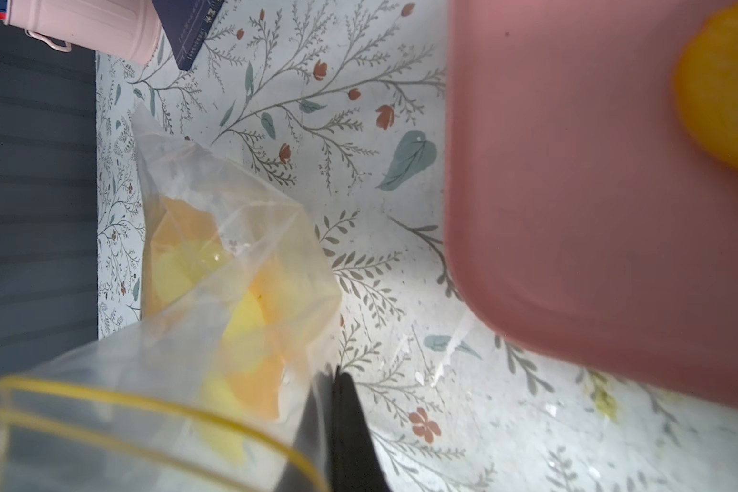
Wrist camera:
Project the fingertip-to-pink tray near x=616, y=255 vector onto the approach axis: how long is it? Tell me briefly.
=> Estimated 2.1 cm.
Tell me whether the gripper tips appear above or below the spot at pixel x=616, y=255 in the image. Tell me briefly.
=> In the image, the gripper tips are below the spot at pixel x=616, y=255.
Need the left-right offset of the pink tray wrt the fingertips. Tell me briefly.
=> Something like 8.6 cm to the right.
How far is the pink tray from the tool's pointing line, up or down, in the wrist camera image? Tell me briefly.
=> Around 3.1 cm up, I think.
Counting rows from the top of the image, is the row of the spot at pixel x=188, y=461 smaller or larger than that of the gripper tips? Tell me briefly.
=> The row number is larger for the spot at pixel x=188, y=461.
